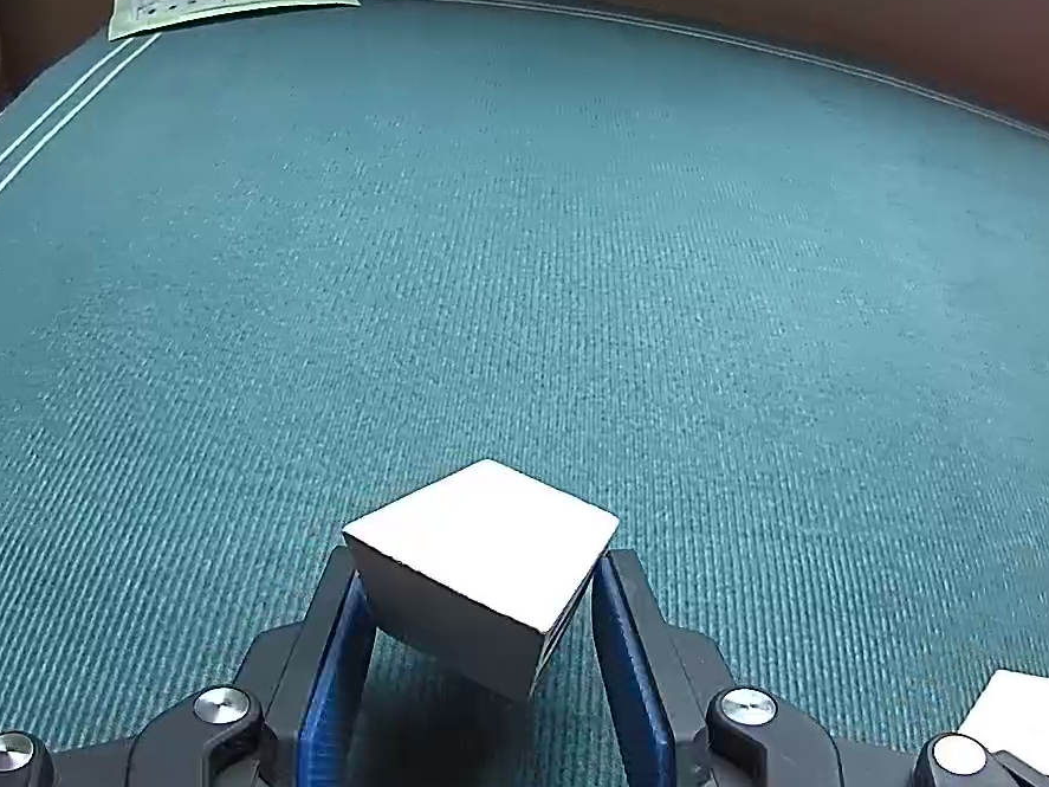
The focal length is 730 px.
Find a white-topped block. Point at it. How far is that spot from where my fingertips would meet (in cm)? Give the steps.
Where the fingertips would meet: at (477, 568), depth ≈ 13.1 cm
White-topped block: at (474, 571), depth ≈ 9.1 cm
Forward = object depth - fingertip depth = 9.1 - 13.1 = -4.0 cm
Right of the fingertips ≈ 0.0 cm
Down from the fingertips ≈ -1.0 cm
Total distance = √(forward² + right² + down²) = √((-4.0)² + 0.0² + (-1.0)²) = 4.1 cm
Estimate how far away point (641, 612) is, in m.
0.097
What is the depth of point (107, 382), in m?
0.171
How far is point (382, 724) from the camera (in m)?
0.122
